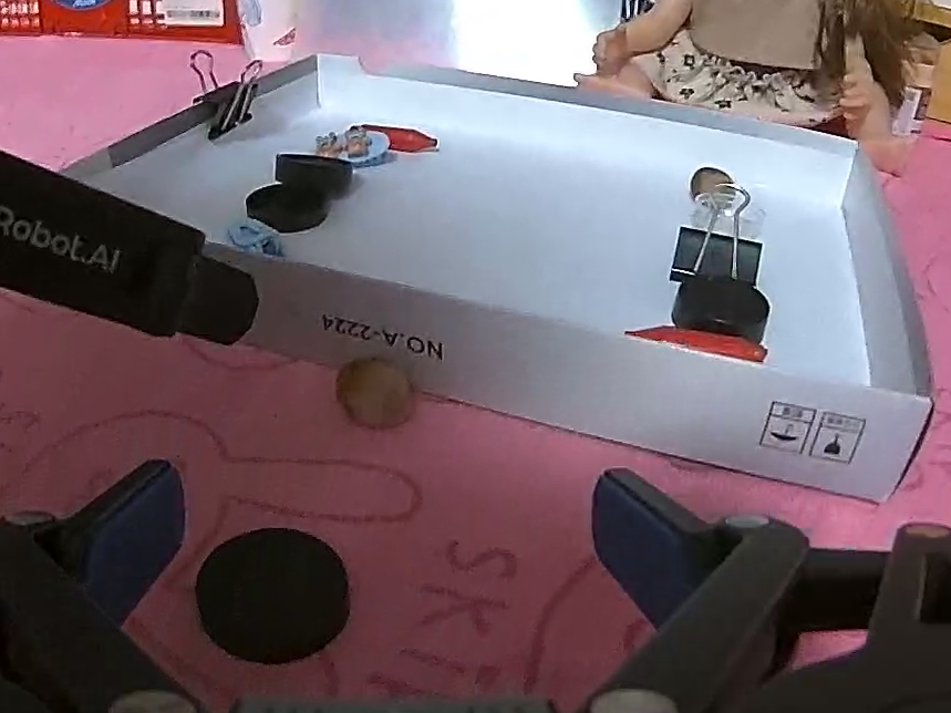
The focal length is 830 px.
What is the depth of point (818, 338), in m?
0.268
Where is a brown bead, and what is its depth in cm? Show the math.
Location: (378, 399)
Endpoints: (337, 394), (414, 394)
Size in pixels = 414 − 337 = 77 px
Physical size ≈ 2.2 cm
Distance = focal length × physical size ÷ size in pixels = 830 × 2.2 ÷ 77 = 23.7 cm
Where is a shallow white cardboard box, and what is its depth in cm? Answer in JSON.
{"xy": [500, 264], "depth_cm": 31.2}
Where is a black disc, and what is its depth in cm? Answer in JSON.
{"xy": [272, 593], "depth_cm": 16.8}
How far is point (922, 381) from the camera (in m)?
0.191
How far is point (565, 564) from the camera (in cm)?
18.6
